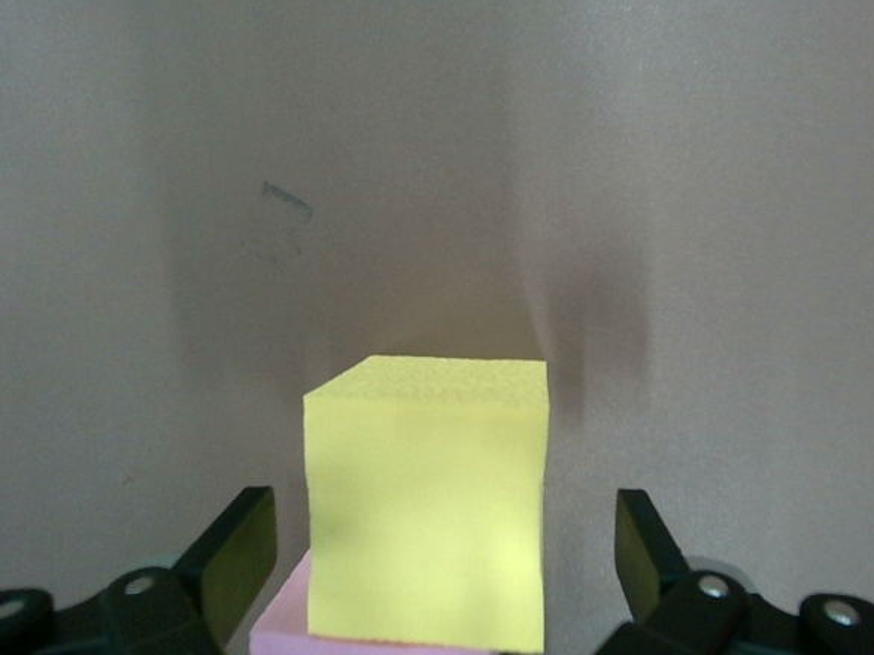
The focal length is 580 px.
Could you tell me how far to the left or right the yellow block located at [425, 449] is from the fingers? Answer in m. left by 0.002
How far would my fingertips travel in a straight line to get to the pale pink block located at [279, 633]? Answer in m. Digits only. 0.050
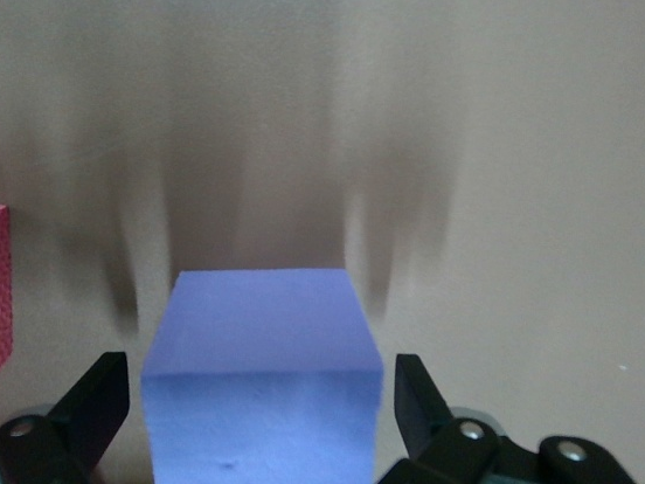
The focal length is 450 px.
How far would my fingertips travel in a straight line to get to the block located at [261, 378]? Answer in m. Digits only. 0.064
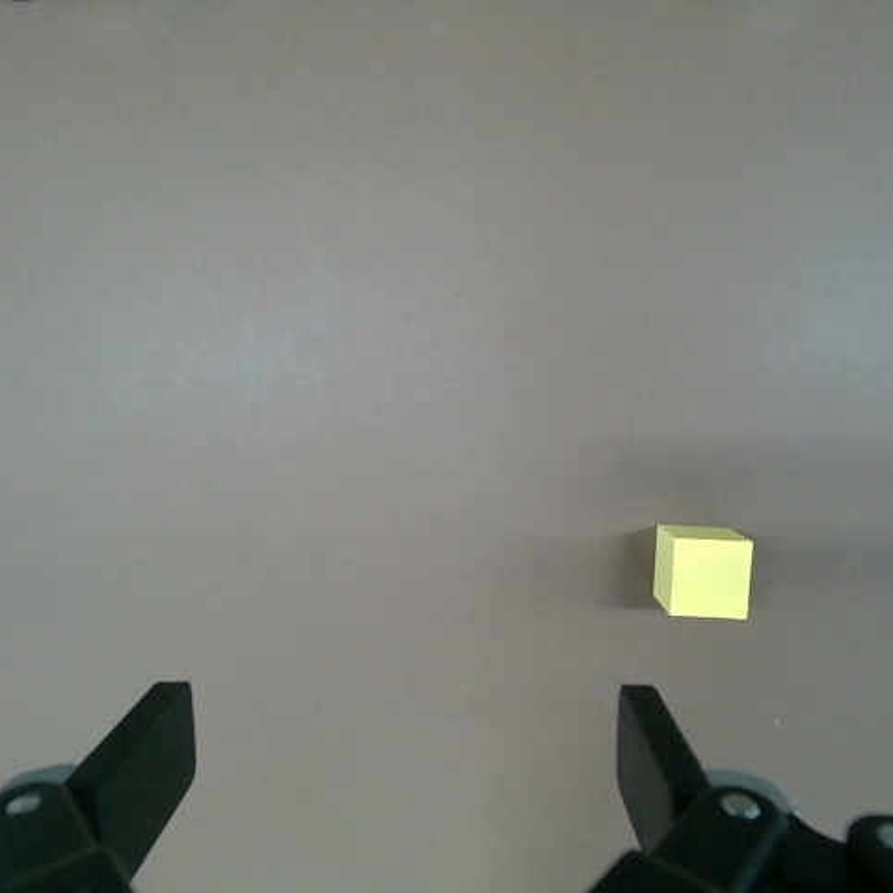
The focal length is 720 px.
How far would my fingertips travel in a straight line to get to the block located at [702, 562]? Answer in m. Digits only. 0.447
